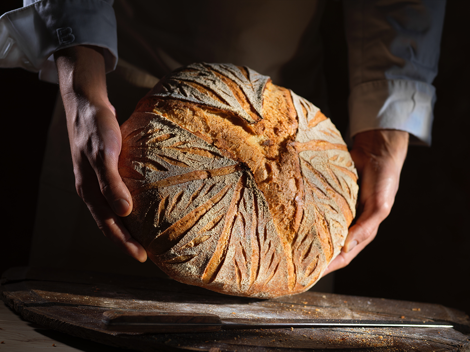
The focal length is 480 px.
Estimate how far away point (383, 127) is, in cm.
61.7
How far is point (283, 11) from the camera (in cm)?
62.4
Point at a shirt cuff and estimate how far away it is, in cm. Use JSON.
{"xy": [393, 107], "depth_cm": 62.0}
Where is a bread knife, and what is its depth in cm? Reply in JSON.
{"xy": [216, 324], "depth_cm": 41.0}
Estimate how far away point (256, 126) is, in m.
0.492
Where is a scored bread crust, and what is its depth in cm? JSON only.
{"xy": [235, 181], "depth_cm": 46.4}
